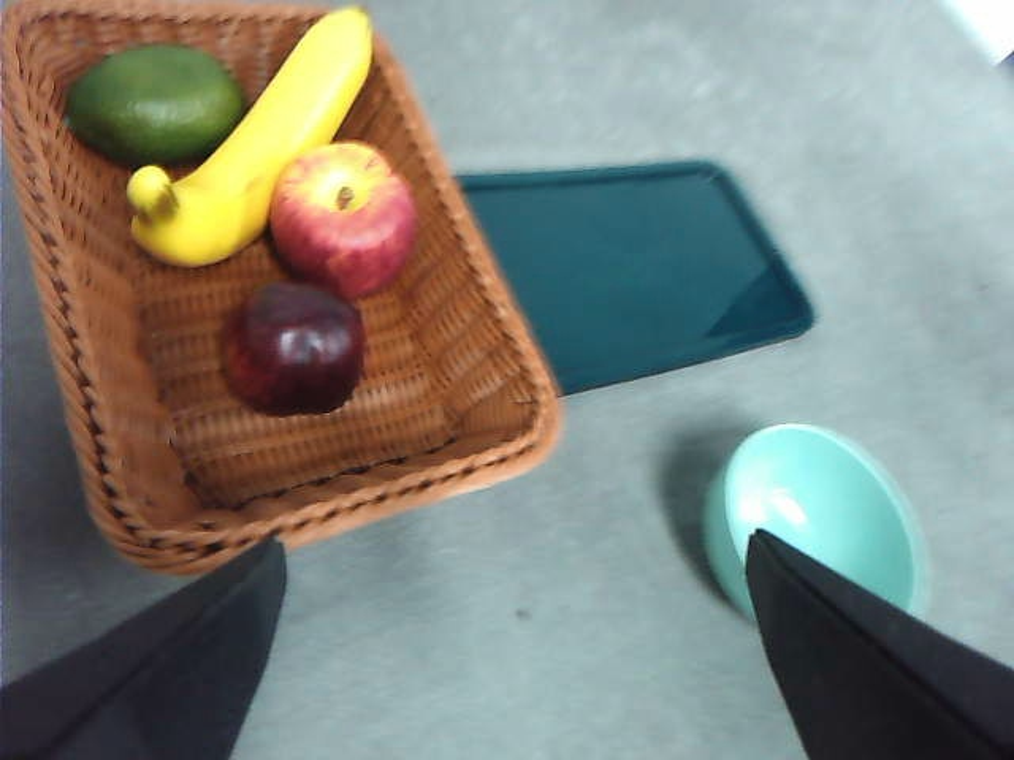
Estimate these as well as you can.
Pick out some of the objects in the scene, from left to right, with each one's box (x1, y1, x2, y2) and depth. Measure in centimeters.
1. brown wicker basket: [3, 0, 559, 573], 37.7 cm
2. green avocado: [65, 44, 246, 166], 34.5 cm
3. yellow banana: [127, 8, 372, 268], 31.7 cm
4. red apple: [223, 282, 364, 416], 30.0 cm
5. red apple: [269, 141, 417, 299], 33.5 cm
6. dark green tray: [459, 162, 814, 393], 48.4 cm
7. turquoise cup: [703, 424, 927, 618], 43.5 cm

